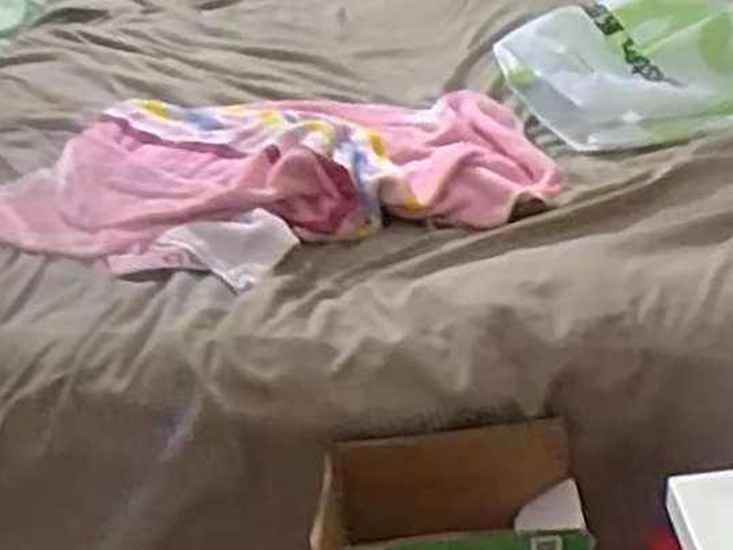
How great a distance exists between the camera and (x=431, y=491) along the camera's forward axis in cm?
81.4

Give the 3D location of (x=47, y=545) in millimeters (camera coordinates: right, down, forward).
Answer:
(-278, 235, 893)

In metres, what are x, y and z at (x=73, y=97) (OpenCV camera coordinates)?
(-0.401, -0.242, 1.403)

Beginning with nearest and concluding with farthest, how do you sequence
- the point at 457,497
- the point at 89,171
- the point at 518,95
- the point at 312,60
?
the point at 457,497 < the point at 89,171 < the point at 518,95 < the point at 312,60

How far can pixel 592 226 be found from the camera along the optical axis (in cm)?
92.1

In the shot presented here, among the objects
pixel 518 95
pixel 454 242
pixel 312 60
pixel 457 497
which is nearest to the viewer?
pixel 457 497

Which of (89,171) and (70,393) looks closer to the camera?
(70,393)

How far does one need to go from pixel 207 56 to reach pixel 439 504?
2.873ft

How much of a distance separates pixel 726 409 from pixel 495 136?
1.378ft

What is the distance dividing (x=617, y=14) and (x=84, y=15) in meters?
0.856

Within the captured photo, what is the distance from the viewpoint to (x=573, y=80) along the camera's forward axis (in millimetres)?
1140

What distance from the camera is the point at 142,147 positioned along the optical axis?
109.8 cm

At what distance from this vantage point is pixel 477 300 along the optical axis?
0.833 meters

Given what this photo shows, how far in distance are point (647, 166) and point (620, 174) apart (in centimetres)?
2.7

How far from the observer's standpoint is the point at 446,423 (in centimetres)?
79.3

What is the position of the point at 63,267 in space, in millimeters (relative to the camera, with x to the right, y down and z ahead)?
(-297, -7, 1007)

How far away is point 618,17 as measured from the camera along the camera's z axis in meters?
1.208

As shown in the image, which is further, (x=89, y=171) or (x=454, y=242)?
(x=89, y=171)

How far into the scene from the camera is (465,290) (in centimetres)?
84.8

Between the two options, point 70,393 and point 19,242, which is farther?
point 19,242

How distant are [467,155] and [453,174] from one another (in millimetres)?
26

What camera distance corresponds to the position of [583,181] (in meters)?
1.035

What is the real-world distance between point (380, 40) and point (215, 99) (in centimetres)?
30.8
